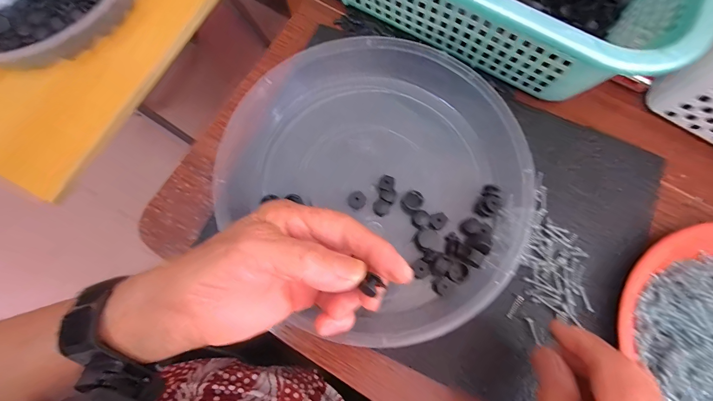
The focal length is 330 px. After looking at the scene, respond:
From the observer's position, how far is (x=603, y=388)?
0.169m

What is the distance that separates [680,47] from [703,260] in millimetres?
173

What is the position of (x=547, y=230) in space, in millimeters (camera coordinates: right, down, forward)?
(158, 25, 273)

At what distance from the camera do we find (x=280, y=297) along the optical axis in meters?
0.207

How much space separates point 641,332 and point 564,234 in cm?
8.5

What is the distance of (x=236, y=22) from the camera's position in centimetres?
92.6

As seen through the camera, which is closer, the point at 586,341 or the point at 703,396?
the point at 586,341

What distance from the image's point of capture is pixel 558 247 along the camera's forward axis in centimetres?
27.0

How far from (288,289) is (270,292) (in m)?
0.012

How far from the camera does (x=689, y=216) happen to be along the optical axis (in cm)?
28.4

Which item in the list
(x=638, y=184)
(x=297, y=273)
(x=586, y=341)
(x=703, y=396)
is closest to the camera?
(x=297, y=273)

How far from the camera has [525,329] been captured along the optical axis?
0.256 meters

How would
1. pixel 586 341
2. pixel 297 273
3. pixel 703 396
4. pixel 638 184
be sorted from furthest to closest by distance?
pixel 638 184, pixel 703 396, pixel 586 341, pixel 297 273

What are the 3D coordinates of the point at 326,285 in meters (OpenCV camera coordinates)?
(-0.015, 0.043, 0.169)

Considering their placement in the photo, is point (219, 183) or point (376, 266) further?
point (219, 183)

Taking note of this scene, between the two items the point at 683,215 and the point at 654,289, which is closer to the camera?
the point at 654,289

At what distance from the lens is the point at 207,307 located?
17.9cm

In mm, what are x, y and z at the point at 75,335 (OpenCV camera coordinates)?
(-159, 76, 188)

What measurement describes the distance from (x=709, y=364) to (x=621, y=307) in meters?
0.059

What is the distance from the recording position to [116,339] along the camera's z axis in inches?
7.37

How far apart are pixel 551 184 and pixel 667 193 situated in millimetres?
99

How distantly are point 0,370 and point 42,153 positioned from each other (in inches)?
8.21

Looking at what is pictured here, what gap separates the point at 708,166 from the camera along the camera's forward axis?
31.1cm
